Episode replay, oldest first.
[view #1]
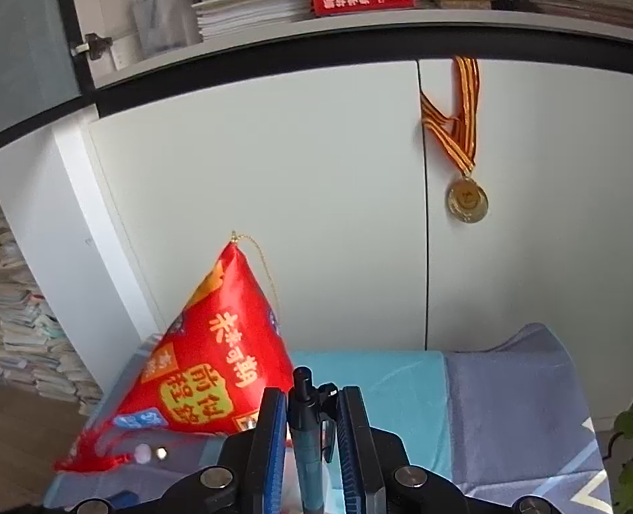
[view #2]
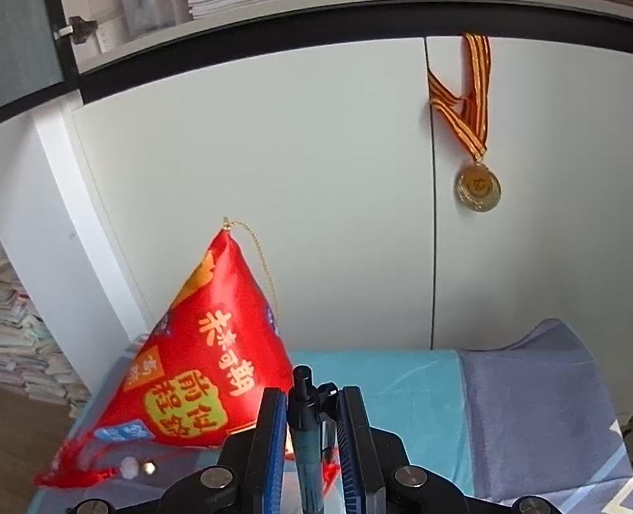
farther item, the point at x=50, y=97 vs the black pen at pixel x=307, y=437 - the point at x=50, y=97
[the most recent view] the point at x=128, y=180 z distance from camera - 23 inches
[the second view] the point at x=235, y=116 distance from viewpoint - 20 inches
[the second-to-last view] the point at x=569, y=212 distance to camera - 21 inches
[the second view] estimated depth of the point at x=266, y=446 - 3 inches
